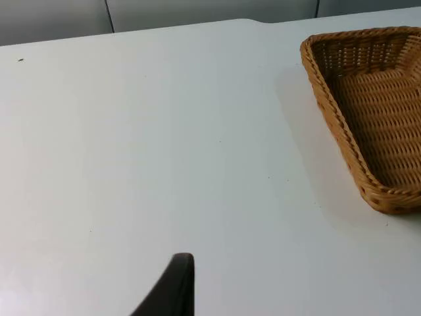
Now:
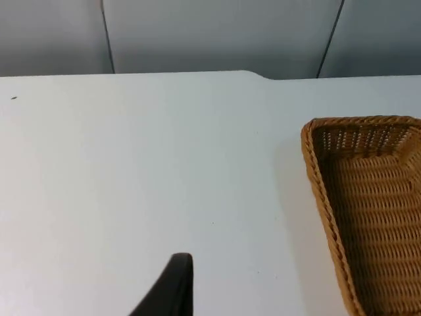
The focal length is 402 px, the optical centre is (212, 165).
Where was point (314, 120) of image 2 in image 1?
[312, 36]
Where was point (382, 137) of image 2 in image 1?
[383, 51]
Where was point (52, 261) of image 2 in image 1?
[62, 182]
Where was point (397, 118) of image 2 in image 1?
[395, 28]
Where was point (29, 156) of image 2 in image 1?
[35, 101]
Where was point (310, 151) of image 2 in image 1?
[311, 60]
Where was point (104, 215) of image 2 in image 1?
[111, 142]
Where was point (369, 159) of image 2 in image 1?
[373, 74]
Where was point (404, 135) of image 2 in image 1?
[405, 46]
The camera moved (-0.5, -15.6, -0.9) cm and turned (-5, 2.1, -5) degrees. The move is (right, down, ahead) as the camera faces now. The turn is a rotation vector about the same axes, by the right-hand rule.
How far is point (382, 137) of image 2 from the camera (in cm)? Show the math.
Same point in image 1: (383, 51)
Lens distortion: small
Without the rotation = (383, 51) rotated by (5, -2.1, 5) degrees = (381, 29)
Disparity in y = 29 − 137 = -108 px
Pixels from centre = 29 − 165 = -136 px
Depth = (focal length × move down − pixels from centre × move ahead) / disparity = (402 × (-15.6) − (-136) × (-0.9)) / (-108) = (-6271.2 − 122.4) / (-108) = -6393.6 / (-108) = 59.2 cm
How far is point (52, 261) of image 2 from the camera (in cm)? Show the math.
Same point in image 1: (62, 182)
Lens distortion: small
Without the rotation = (62, 182) rotated by (5, -2.1, 5) degrees = (45, 133)
Disparity in y = 133 − 261 = -128 px
Pixels from centre = 133 − 165 = -32 px
Depth = (focal length × move down − pixels from centre × move ahead) / disparity = (402 × (-15.6) − (-32) × (-0.9)) / (-128) = (-6271.2 − 28.8) / (-128) = -6300 / (-128) = 49.2 cm
